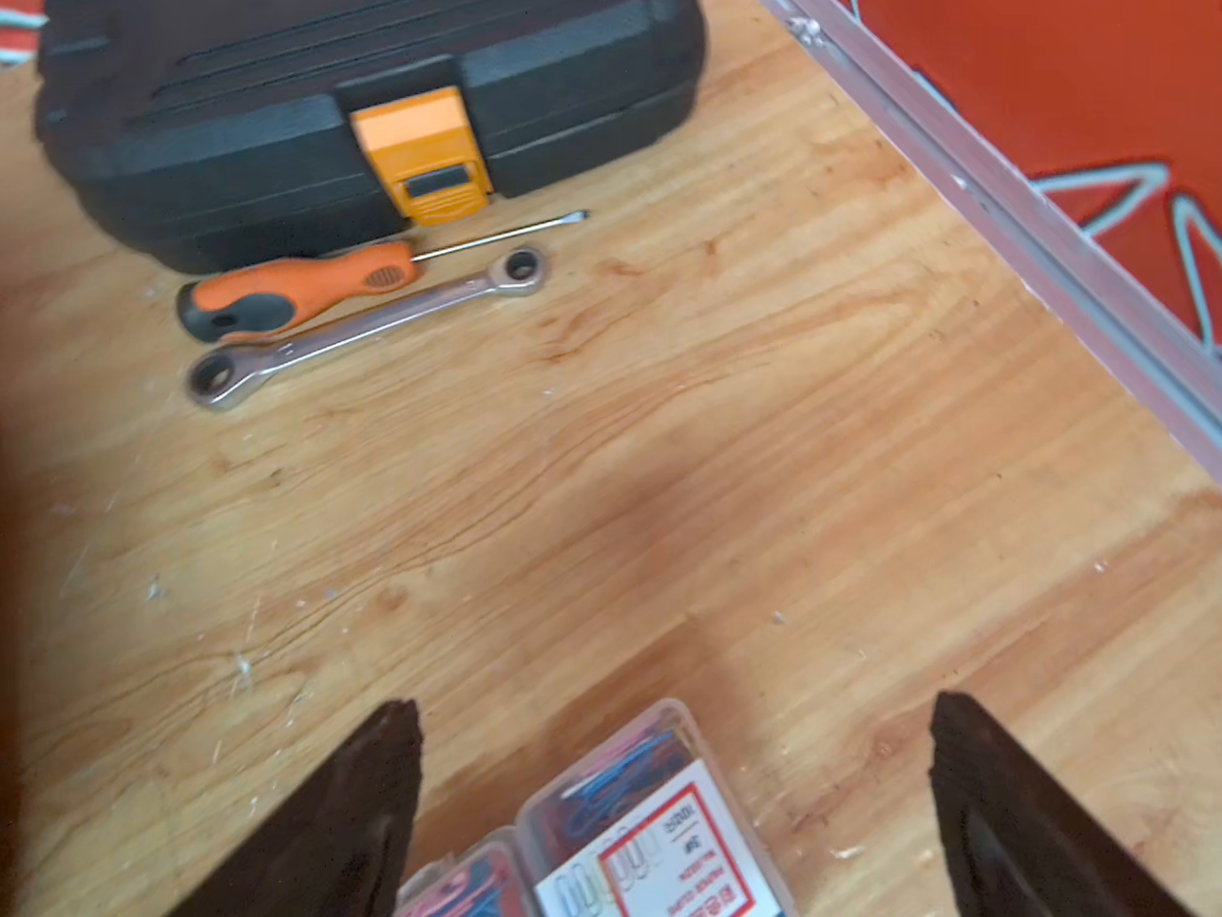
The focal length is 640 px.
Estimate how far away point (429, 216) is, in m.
0.262
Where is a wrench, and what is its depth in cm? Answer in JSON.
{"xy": [226, 376], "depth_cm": 23.9}
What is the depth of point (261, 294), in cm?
23.6
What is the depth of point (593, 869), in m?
0.157
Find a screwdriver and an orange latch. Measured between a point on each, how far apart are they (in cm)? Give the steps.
Screwdriver: at (251, 301), depth ≈ 23.6 cm
Orange latch: at (416, 139), depth ≈ 23.0 cm
Offset in the image plane ≈ 8.3 cm
Depth offset = 23.6 - 23.0 = 0.6 cm
Total distance = √(offset in the image plane² + depth offset²) = √(8.3² + 0.6²) = 8.3 cm
